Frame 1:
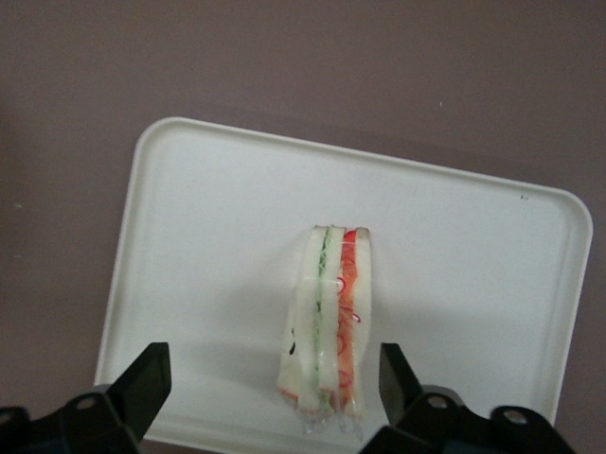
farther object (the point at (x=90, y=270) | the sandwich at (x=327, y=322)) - The point at (x=90, y=270).
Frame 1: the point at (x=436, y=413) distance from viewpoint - 9.9 centimeters.
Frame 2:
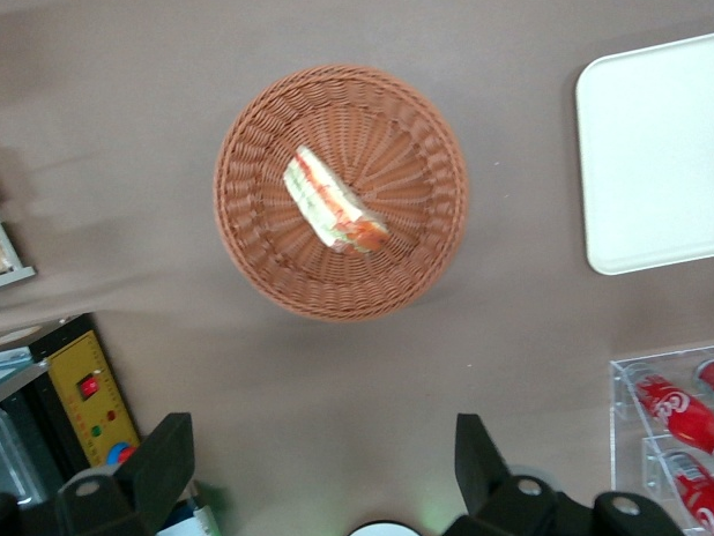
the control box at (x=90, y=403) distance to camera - 57.5 centimeters.
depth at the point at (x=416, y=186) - 55.3 centimeters.
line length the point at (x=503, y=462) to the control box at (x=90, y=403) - 61.1 centimeters.
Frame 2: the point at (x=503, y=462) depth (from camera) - 11.6 centimeters.
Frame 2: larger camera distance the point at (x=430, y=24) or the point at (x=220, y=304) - The point at (x=220, y=304).
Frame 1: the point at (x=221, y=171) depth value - 30.6 centimeters.
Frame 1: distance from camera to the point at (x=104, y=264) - 31.1 centimeters.
